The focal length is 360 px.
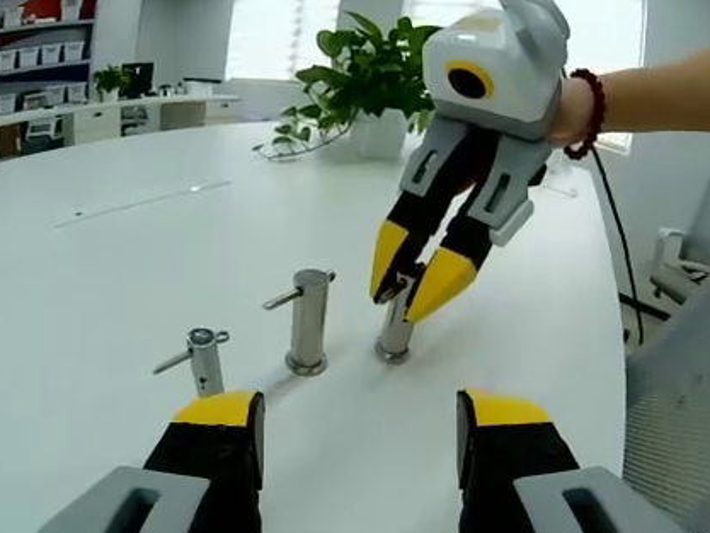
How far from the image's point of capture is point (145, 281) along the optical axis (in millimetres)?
272

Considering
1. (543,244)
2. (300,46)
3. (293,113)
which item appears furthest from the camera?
(300,46)

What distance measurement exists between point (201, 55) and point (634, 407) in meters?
5.260

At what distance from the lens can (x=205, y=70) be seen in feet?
13.015

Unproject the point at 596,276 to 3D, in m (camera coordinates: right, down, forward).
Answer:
(0.315, 0.020, 0.394)

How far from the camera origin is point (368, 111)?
730mm

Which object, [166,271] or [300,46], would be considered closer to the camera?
[166,271]

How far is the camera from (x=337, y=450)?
0.556ft

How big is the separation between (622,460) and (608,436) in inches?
0.87

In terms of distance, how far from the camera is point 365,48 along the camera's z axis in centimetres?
73.9

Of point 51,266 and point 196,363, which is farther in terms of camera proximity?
point 51,266

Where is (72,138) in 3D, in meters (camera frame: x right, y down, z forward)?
(-2.222, -0.942, 2.036)

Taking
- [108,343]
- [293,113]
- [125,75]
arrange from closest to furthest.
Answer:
[108,343] < [293,113] < [125,75]

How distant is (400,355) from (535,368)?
0.105 metres

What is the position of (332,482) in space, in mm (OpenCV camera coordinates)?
(-11, 105, 151)

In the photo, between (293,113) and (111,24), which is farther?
(111,24)

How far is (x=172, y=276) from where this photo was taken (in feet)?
0.941

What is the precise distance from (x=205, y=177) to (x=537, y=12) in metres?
0.545

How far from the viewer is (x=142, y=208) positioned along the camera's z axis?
16.08 inches

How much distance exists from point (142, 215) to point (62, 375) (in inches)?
10.84

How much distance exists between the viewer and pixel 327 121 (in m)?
0.728

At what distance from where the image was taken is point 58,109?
6.372ft

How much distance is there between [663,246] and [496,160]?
1.783 metres
